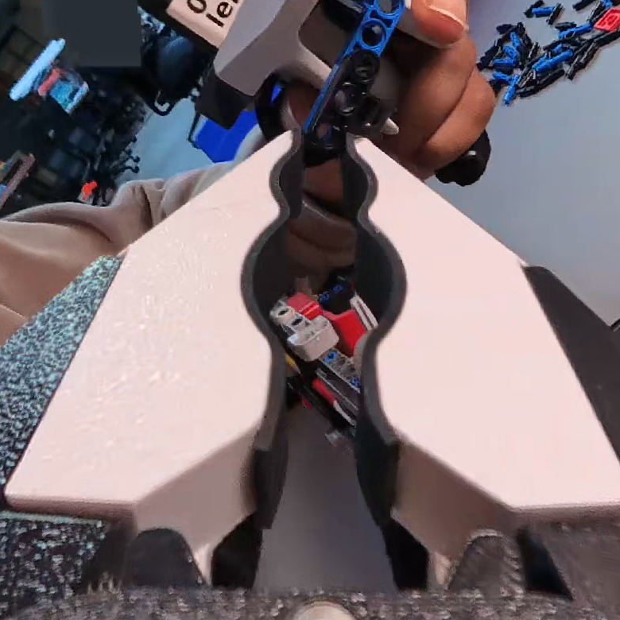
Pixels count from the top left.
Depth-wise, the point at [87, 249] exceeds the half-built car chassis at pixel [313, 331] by 22 centimeters.
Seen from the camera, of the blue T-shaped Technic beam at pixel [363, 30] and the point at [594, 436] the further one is the blue T-shaped Technic beam at pixel [363, 30].
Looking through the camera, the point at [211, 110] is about 21 centimeters away.
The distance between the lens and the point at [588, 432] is 7 centimeters.
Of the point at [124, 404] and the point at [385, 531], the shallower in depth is the point at [124, 404].
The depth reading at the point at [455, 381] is 8 centimeters.
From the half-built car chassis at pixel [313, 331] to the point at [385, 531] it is 12 centimeters.
